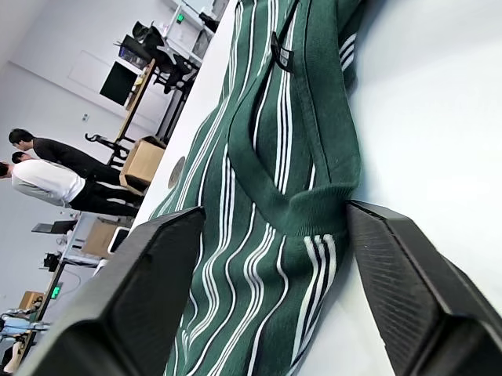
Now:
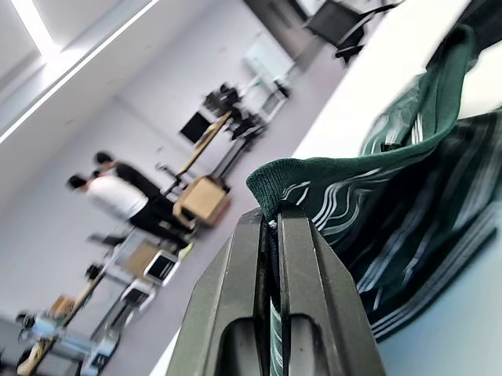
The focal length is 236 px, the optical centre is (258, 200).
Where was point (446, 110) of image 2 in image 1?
moved
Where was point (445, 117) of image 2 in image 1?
moved
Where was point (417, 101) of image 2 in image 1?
moved
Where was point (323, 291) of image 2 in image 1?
on the gripper
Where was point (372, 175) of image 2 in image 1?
moved
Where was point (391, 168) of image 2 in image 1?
moved
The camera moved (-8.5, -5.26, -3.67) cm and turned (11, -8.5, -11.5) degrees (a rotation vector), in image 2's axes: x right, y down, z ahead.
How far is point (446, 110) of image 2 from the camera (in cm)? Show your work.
In image 1: it moved, so can't triangulate
Estimated depth ~ 16.7 cm
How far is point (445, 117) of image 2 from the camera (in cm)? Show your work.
In image 1: it moved, so can't triangulate
Estimated depth ~ 16.6 cm
